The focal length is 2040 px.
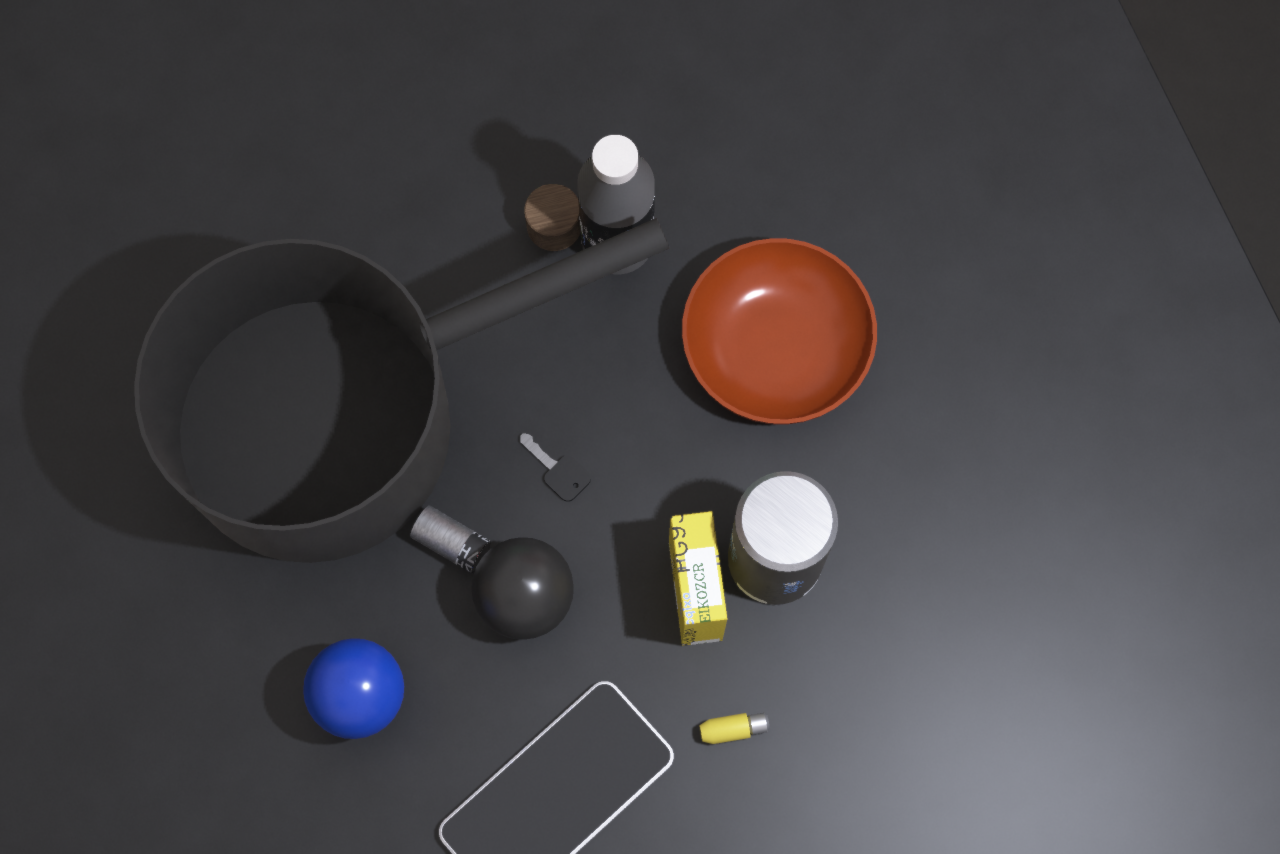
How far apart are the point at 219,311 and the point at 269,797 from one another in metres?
0.34

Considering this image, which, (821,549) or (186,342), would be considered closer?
(821,549)

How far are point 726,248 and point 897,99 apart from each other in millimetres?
175

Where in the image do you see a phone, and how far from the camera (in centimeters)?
(563, 781), 137.2 centimeters

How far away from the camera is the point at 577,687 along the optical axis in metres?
1.40

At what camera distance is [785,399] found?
1.45 meters

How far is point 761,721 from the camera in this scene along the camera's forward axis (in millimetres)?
1376

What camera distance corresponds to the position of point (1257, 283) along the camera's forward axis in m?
1.48

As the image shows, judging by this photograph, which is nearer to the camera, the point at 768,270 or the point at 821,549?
the point at 821,549

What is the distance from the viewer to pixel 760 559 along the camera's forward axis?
1299mm

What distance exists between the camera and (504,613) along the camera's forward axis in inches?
53.20

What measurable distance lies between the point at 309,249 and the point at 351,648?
0.882 feet

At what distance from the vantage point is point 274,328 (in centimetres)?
146.3

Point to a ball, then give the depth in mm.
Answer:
(353, 688), 1331 mm

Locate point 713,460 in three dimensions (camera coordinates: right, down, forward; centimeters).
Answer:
(5.2, 2.4, 144.1)

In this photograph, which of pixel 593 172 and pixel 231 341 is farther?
pixel 231 341

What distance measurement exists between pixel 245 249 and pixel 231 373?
12.6 cm

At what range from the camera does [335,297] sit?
145.7 cm

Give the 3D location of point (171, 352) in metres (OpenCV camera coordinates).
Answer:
(-0.320, -0.051, 1.392)
